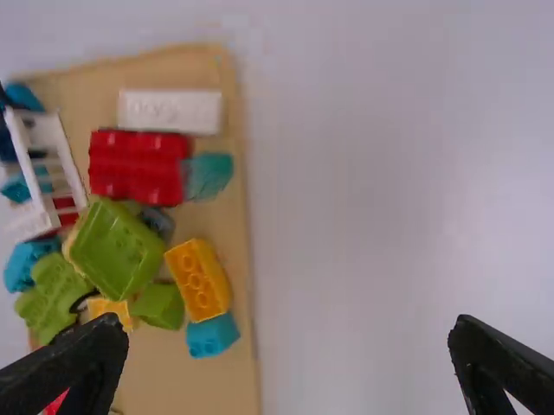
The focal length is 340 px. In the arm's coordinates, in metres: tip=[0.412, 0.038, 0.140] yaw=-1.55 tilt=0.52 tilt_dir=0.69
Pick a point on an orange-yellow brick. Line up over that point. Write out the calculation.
Orange-yellow brick: pixel (199, 279)
Going straight down, the gripper lands at: (360, 244)
Offset right in the picture ≈ -0.124 m
Offset up in the picture ≈ -0.030 m
Picture right, in the arm's axes = (cos(yaw), sin(yaw)) = (cos(-1.55), sin(-1.55)) = (0.021, -1.000)
Picture up, in the arm's axes = (-sin(yaw), cos(yaw)) = (1.000, 0.021)
Move = offset right × picture right + offset up × picture up = -0.124 × (0.021, -1.000) + (-0.030) × (1.000, 0.021) = (-0.033, 0.123) m
Target = tip + move = (0.412, 0.038) + (-0.033, 0.123) = (0.379, 0.161) m
Length of the move = √((-0.033)² + 0.123²) = 0.127 m
Lined up before moving (within 0.02 m)? 0.127 ≥ 0.02, so no
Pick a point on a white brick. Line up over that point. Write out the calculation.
White brick: pixel (170, 111)
Going straight down, the gripper lands at: (360, 244)
Offset right in the picture ≈ -0.149 m
Offset up in the picture ≈ 0.104 m
Picture right, in the arm's axes = (cos(yaw), sin(yaw)) = (cos(-1.55), sin(-1.55)) = (0.021, -1.000)
Picture up, in the arm's axes = (-sin(yaw), cos(yaw)) = (1.000, 0.021)
Move = offset right × picture right + offset up × picture up = -0.149 × (0.021, -1.000) + 0.104 × (1.000, 0.021) = (0.101, 0.151) m
Target = tip + move = (0.412, 0.038) + (0.101, 0.151) = (0.513, 0.189) m
Length of the move = √(0.101² + 0.151²) = 0.182 m
Lined up before moving (within 0.02 m)? 0.182 ≥ 0.02, so no
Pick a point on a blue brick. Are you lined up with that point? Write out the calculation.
Blue brick: pixel (212, 336)
Going straight down, the gripper lands at: (360, 244)
Offset right in the picture ≈ -0.111 m
Offset up in the picture ≈ -0.075 m
Picture right, in the arm's axes = (cos(yaw), sin(yaw)) = (cos(-1.55), sin(-1.55)) = (0.021, -1.000)
Picture up, in the arm's axes = (-sin(yaw), cos(yaw)) = (1.000, 0.021)
Move = offset right × picture right + offset up × picture up = -0.111 × (0.021, -1.000) + (-0.075) × (1.000, 0.021) = (-0.077, 0.109) m
Target = tip + move = (0.412, 0.038) + (-0.077, 0.109) = (0.335, 0.147) m
Length of the move = √((-0.077)² + 0.109²) = 0.133 m
Lined up (within 0.02 m)? 0.133 ≥ 0.02, so no
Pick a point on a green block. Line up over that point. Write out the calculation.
Green block: pixel (114, 247)
Going straight down, the gripper lands at: (360, 244)
Offset right in the picture ≈ -0.199 m
Offset up in the picture ≈ -0.007 m
Picture right, in the arm's axes = (cos(yaw), sin(yaw)) = (cos(-1.55), sin(-1.55)) = (0.021, -1.000)
Picture up, in the arm's axes = (-sin(yaw), cos(yaw)) = (1.000, 0.021)
Move = offset right × picture right + offset up × picture up = -0.199 × (0.021, -1.000) + (-0.007) × (1.000, 0.021) = (-0.011, 0.199) m
Target = tip + move = (0.412, 0.038) + (-0.011, 0.199) = (0.401, 0.237) m
Length of the move = √((-0.011)² + 0.199²) = 0.199 m
Lined up before moving (within 0.02 m)? 0.199 ≥ 0.02, so no
